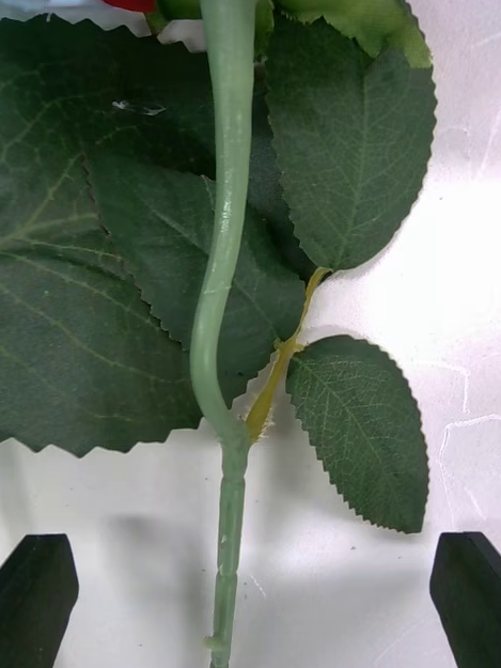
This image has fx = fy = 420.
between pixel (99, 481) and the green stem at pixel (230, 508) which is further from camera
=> Pixel (99, 481) sits farther back.
